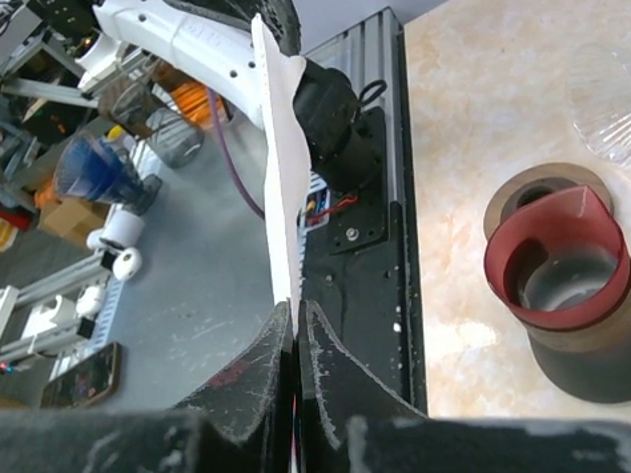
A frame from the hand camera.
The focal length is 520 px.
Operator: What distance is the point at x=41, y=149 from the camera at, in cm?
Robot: 352.4 cm
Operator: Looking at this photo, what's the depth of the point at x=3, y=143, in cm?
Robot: 365.7 cm
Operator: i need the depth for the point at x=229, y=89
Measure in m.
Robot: 0.495 m
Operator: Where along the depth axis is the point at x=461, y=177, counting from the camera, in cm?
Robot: 51.8 cm
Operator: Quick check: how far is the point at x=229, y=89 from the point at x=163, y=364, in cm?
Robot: 34.7 cm
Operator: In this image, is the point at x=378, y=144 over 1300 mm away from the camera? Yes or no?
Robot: No
